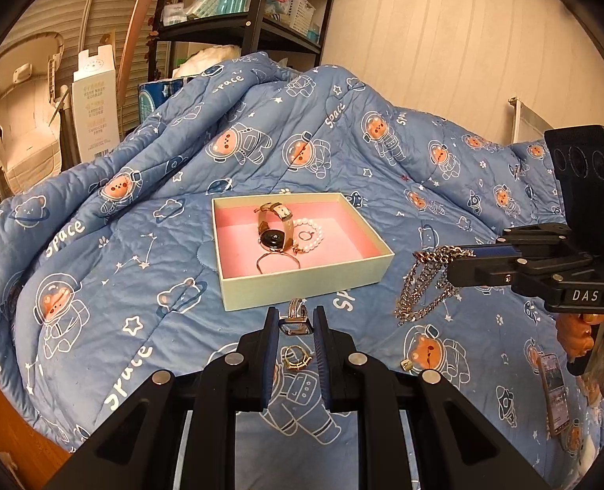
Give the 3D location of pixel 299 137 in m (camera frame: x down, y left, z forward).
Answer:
(-0.203, 0.004, 0.424)

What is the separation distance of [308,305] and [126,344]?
196 millimetres

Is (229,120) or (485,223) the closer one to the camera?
(229,120)

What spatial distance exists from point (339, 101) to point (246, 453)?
567 millimetres

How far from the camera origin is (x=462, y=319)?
27.7 cm

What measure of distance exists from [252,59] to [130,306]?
0.594 meters

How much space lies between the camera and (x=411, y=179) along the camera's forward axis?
0.542 m

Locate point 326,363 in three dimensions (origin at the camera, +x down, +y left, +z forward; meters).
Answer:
(0.043, -0.009, 0.080)

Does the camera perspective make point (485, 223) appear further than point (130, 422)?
Yes

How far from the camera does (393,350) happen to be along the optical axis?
229 millimetres

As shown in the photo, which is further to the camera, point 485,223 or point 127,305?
point 485,223

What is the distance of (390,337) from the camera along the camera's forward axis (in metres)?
0.241

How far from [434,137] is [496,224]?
28.9 centimetres

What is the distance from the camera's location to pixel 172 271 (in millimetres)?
251

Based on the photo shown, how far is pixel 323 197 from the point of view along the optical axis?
14.48 inches

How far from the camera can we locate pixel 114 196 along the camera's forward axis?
272 millimetres

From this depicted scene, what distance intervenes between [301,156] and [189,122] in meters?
0.218

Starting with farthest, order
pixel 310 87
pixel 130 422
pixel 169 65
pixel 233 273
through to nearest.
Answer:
pixel 169 65 → pixel 310 87 → pixel 233 273 → pixel 130 422

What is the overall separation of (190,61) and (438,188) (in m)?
0.854

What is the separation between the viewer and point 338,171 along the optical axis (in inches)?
18.81

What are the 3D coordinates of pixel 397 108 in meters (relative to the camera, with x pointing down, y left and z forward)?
(-0.392, -0.273, 0.572)

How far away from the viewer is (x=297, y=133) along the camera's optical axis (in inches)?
16.60

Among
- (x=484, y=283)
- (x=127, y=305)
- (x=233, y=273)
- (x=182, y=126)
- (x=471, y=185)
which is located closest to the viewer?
(x=484, y=283)
